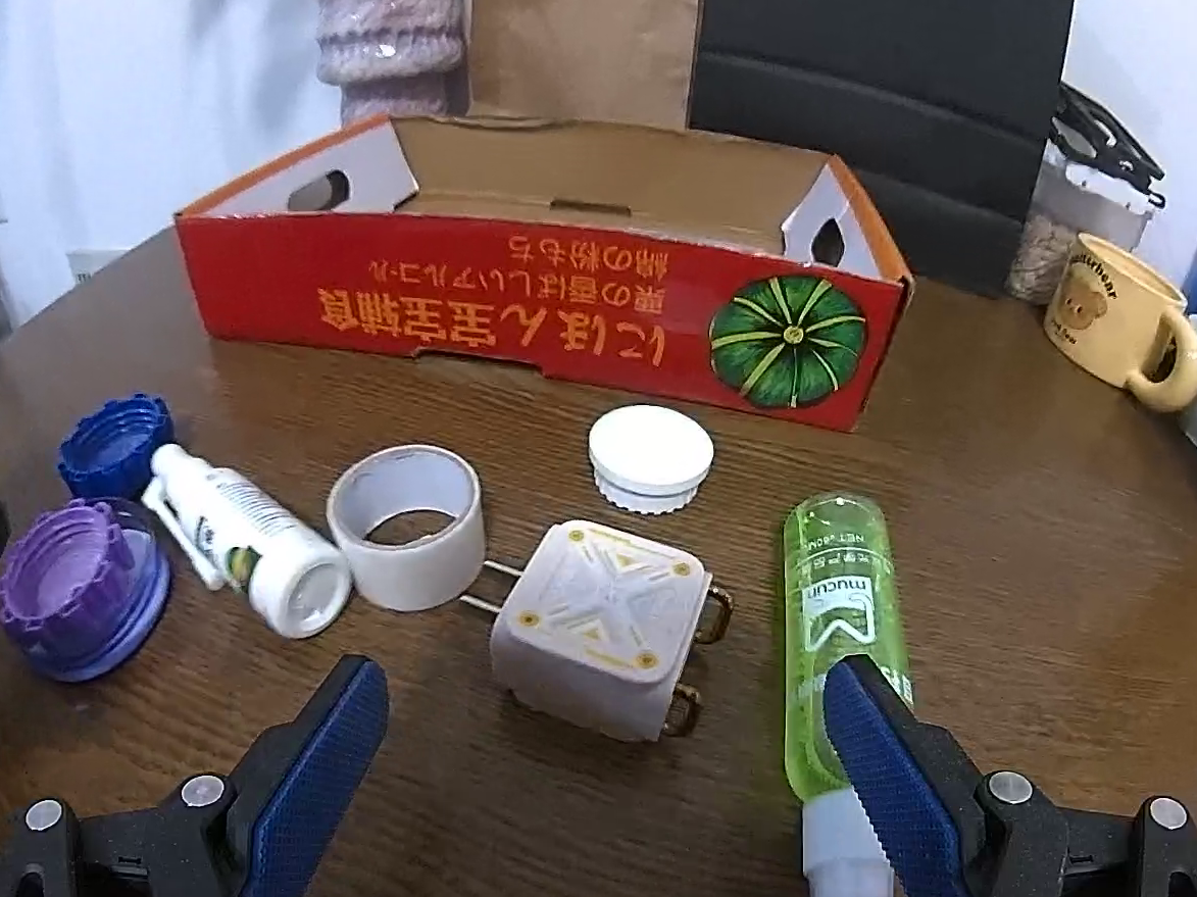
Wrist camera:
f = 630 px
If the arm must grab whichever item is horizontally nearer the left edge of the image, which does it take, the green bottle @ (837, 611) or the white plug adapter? The white plug adapter.
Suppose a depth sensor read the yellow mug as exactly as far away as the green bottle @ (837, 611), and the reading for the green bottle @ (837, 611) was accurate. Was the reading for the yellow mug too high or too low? Too low.
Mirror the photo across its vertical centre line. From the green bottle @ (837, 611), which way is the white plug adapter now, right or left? Right.
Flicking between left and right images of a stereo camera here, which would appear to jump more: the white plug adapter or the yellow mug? The white plug adapter.
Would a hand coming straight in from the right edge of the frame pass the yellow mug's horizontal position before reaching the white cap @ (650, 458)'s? Yes.
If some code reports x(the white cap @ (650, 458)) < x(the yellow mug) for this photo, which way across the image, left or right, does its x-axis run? Right.
